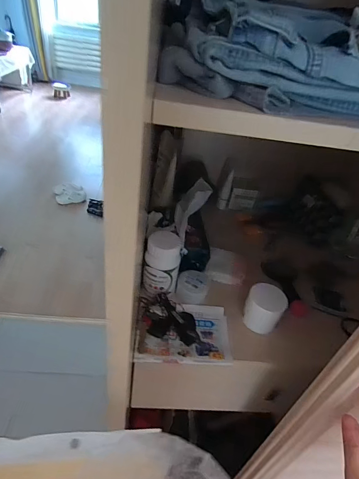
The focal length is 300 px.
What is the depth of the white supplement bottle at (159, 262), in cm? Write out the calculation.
Edges: (164, 229), (157, 293)
Actual size ≈ 10.6 cm
Size in the image = √((164 − 157)² + (293 − 229)²) = 64 px
Distance from the camera = focal length × actual size ÷ size in the image = 300 × 10.6 ÷ 64 = 49.7 cm
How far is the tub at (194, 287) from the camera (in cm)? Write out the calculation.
Edges: (191, 270), (191, 304)
Actual size ≈ 6.0 cm
Size in the image = 304 − 270 = 34 px
Distance from the camera = focal length × actual size ÷ size in the image = 300 × 6.0 ÷ 34 = 52.9 cm
